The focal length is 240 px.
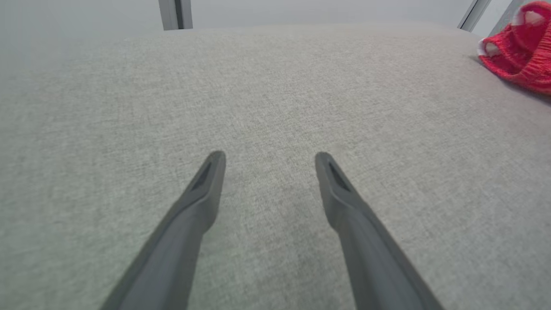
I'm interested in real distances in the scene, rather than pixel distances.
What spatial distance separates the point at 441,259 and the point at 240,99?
14.9 cm

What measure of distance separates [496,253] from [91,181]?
8.10 inches

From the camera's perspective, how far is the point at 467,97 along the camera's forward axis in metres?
0.21

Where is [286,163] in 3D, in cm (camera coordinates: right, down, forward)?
(0.6, 0.5, 13.5)

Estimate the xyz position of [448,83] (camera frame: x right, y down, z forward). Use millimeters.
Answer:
(168, -69, 222)

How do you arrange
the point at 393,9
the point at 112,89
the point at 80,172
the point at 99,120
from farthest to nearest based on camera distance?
the point at 393,9 > the point at 112,89 > the point at 99,120 > the point at 80,172

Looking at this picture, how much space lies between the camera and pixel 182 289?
0.216ft

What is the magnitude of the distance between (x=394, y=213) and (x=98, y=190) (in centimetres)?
14.6

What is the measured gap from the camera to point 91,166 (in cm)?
12.0

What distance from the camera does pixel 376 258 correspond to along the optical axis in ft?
0.20

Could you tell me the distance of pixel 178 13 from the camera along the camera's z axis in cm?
51.3

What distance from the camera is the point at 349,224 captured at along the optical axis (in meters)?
0.07

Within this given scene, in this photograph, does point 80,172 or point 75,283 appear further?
point 80,172

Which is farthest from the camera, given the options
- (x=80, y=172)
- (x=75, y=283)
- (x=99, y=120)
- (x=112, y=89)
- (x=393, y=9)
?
(x=393, y=9)

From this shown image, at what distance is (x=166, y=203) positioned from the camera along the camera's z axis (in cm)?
11.1

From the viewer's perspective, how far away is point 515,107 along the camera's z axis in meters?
0.21

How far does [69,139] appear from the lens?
5.15 inches

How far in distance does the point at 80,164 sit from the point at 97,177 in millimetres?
15

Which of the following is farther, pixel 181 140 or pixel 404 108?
pixel 404 108

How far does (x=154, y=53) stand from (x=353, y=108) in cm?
17.9

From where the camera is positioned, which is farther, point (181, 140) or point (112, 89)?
point (112, 89)

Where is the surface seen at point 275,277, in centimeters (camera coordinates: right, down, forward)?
(0.0, 4.9, 9.7)

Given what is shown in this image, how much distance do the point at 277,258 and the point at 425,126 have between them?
5.73 inches
